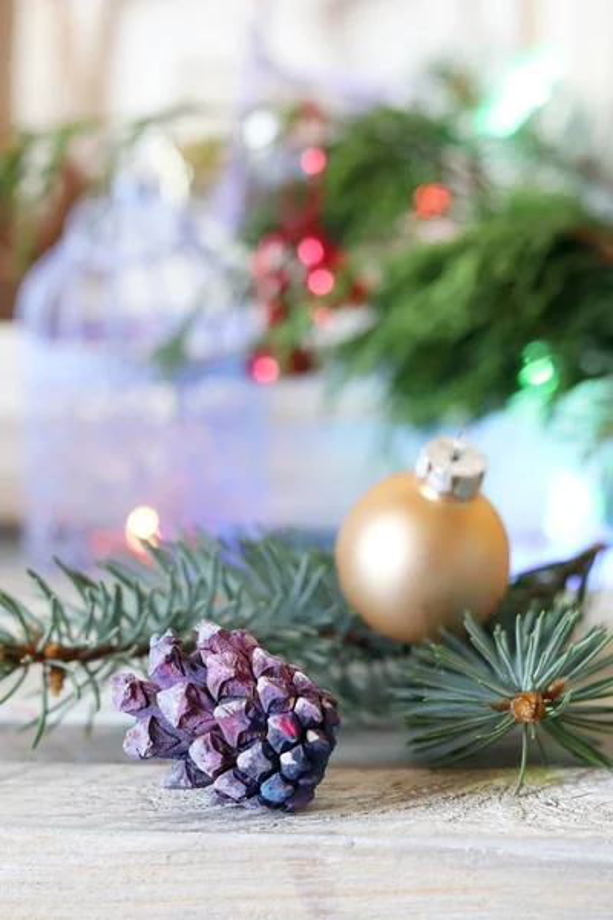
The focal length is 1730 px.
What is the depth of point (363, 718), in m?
0.450
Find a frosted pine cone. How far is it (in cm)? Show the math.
Location: (230, 718)
Edges: (115, 675), (327, 761)
Size in the image = √((327 − 115)² + (761 − 675)²) = 229 px
True size ≈ 4.8 cm
Depth = focal length × true size ÷ size in the image = 1730 × 4.8 ÷ 229 = 36.3 cm
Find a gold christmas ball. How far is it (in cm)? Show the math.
Location: (425, 546)
Edges: (386, 635), (469, 445)
Size in the image = √((469 − 386)² + (635 − 445)²) = 207 px
True size ≈ 5.0 cm
Depth = focal length × true size ÷ size in the image = 1730 × 5.0 ÷ 207 = 41.8 cm
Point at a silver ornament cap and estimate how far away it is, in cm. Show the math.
Location: (452, 466)
Edges: (420, 453), (481, 480)
Size in the image = √((481 − 420)² + (480 − 453)²) = 67 px
True size ≈ 1.6 cm
Depth = focal length × true size ÷ size in the image = 1730 × 1.6 ÷ 67 = 41.3 cm
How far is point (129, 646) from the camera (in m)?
0.415
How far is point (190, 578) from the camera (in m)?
0.437
